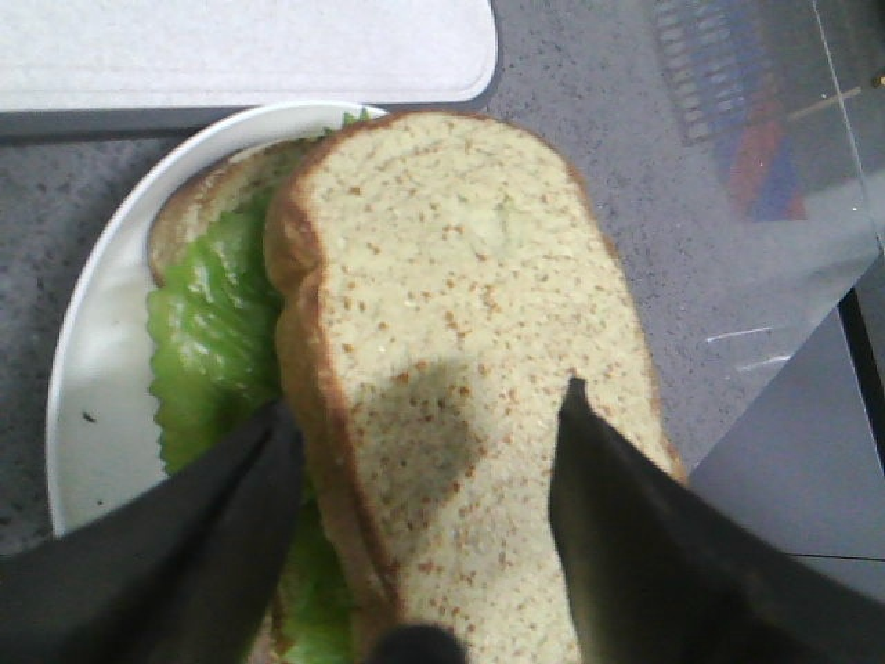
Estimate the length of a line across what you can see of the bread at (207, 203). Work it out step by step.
Physical size ≈ 4.5 cm
Edge pixels: (148, 254), (281, 141)
Apparent size = √((281 − 148)² + (254 − 141)²) = 175 px
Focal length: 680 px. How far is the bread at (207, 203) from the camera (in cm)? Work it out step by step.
Depth = focal length × physical size ÷ apparent size = 680 × 4.5 ÷ 175 = 17.5 cm
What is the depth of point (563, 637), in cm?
15.9
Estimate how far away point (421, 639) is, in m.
0.084
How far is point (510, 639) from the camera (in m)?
0.149
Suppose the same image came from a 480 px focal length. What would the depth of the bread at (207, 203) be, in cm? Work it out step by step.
Depth = focal length × physical size ÷ apparent size = 480 × 4.5 ÷ 175 = 12.3 cm
